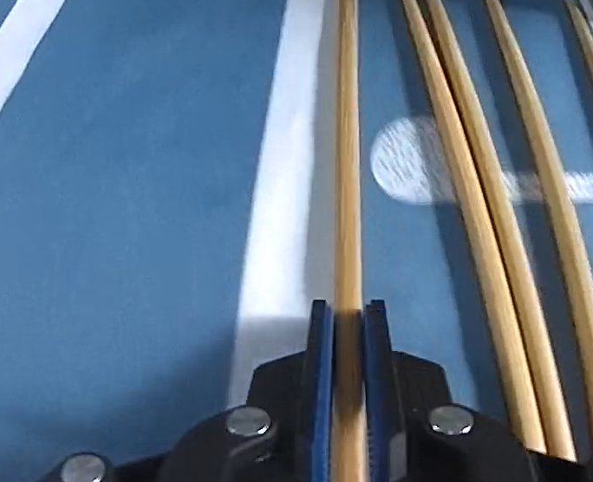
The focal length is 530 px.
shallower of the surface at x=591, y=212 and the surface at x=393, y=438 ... surface at x=393, y=438
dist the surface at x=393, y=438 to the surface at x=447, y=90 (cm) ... 12.7
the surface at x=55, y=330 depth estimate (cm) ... 13.4
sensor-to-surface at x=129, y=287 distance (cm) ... 14.0
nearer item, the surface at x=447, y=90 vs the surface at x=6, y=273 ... surface at x=6, y=273
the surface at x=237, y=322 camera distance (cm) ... 13.5
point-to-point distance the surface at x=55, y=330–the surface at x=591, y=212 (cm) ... 16.0
